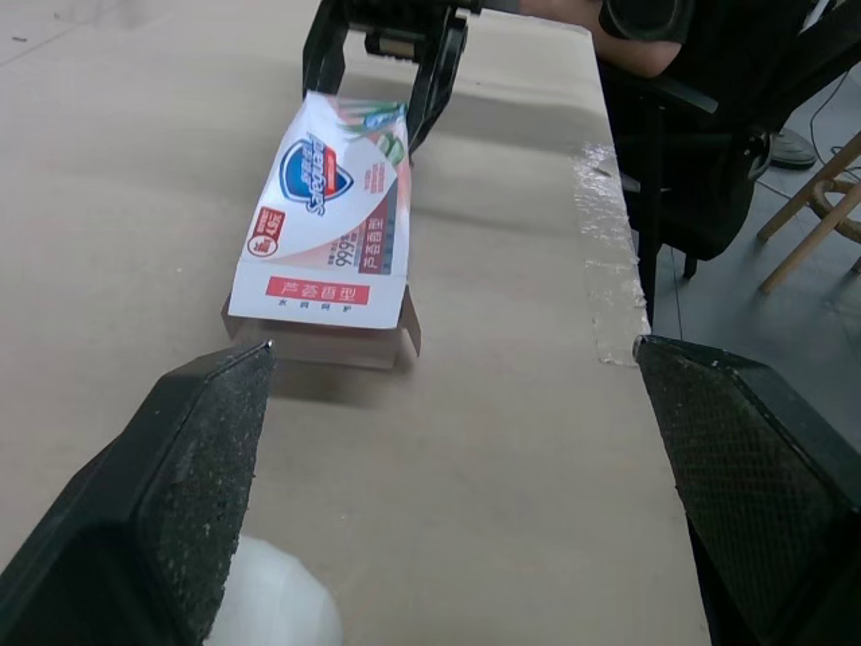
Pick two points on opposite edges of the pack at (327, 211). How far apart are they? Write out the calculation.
True size ≈ 5.7 cm
Edges: (258, 202), (409, 222)
Size in the image = √((409 − 258)² + (222 − 202)²) = 152 px
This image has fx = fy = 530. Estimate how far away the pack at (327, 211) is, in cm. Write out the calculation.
Depth = focal length × true size ÷ size in the image = 530 × 5.7 ÷ 152 = 19.9 cm
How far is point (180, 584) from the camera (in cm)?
6.3
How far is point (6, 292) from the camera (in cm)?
19.6
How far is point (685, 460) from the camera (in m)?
0.08
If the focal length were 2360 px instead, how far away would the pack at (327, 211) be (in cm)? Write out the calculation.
Depth = focal length × true size ÷ size in the image = 2360 × 5.7 ÷ 152 = 88.5 cm
